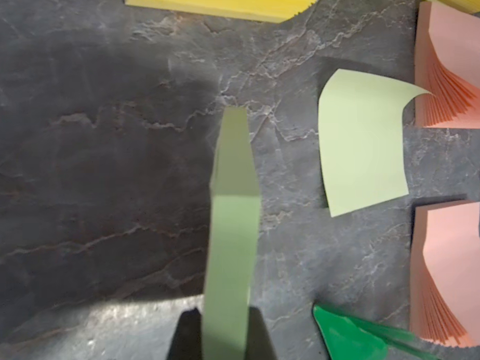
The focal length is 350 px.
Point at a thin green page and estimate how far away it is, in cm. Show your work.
Pixel: (362, 100)
Edges: (351, 211), (376, 75)
Apparent size = √((376 - 351)² + (211 - 75)²) = 138 px
Real size ≈ 7.5 cm
Depth = focal length × real size / apparent size = 350 × 7.5 / 138 = 19.0 cm
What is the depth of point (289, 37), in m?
0.17
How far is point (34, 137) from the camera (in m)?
0.11
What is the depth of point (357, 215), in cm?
19.7
